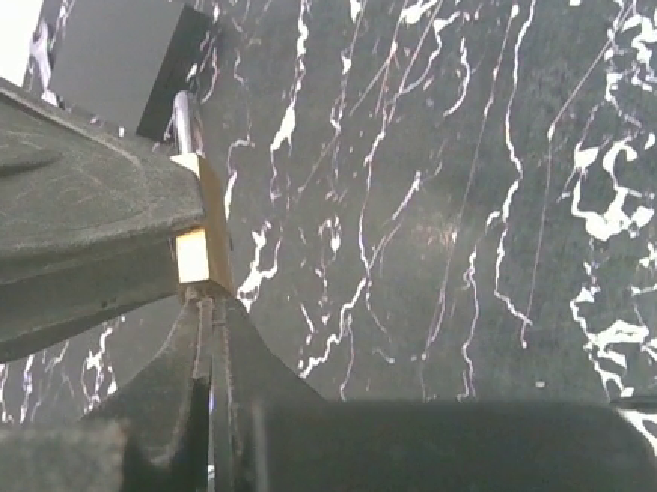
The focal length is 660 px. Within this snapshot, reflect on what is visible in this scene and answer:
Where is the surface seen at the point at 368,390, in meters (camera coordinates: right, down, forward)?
(0.019, 0.073, 0.339)

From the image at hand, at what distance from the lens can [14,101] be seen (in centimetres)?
14.1

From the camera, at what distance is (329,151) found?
379 mm

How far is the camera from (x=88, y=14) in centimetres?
52.6

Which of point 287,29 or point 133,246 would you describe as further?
point 287,29

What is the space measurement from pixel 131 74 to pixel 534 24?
28.6 centimetres

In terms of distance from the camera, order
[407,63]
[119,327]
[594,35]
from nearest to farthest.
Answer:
[594,35] → [407,63] → [119,327]

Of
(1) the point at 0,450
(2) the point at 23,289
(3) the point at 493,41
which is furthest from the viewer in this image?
(3) the point at 493,41

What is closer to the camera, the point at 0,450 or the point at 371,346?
the point at 0,450

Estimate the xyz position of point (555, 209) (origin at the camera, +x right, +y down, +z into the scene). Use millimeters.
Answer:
(96, -16, 300)

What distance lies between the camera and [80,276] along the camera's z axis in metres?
0.172

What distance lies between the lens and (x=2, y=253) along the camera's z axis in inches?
4.92

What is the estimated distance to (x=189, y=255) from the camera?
0.460 feet

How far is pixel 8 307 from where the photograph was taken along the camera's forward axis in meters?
0.170

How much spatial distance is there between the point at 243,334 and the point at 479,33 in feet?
0.867

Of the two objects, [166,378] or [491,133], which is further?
[491,133]

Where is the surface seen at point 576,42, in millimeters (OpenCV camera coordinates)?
(108, -90, 306)

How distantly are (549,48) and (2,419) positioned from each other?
52.0 cm

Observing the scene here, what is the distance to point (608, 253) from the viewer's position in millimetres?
285

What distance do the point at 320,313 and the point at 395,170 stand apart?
8.7cm

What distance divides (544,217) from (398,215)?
0.072m

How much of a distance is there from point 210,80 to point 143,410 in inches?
15.82

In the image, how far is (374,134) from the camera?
36.2 cm
